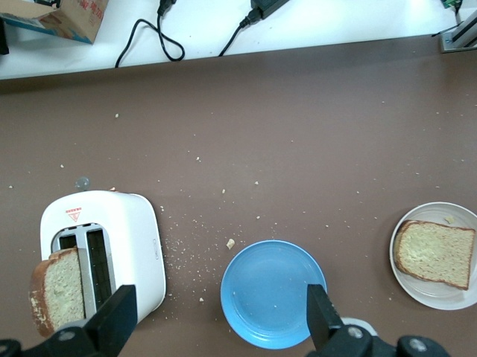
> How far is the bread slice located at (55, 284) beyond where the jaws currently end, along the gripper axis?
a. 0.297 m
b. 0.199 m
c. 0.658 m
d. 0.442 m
b. 0.199 m
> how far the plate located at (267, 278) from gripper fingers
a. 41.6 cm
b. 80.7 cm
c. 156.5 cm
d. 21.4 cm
a. 41.6 cm
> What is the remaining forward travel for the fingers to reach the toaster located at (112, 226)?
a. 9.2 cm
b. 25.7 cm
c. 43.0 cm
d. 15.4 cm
b. 25.7 cm
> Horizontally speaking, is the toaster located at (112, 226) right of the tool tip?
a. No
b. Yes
a. No
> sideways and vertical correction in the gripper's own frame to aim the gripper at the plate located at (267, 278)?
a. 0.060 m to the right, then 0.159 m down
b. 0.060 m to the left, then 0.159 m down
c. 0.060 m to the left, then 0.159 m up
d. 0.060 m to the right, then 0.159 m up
a. 0.060 m to the right, then 0.159 m down
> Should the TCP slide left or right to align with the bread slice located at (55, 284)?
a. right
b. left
b. left
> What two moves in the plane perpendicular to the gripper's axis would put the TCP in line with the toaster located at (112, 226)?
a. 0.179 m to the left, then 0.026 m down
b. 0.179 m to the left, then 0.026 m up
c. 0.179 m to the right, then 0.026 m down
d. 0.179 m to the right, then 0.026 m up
a. 0.179 m to the left, then 0.026 m down
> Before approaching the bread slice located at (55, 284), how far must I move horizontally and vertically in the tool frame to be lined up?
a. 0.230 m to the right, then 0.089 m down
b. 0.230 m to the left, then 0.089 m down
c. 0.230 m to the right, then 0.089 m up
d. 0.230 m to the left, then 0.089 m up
b. 0.230 m to the left, then 0.089 m down
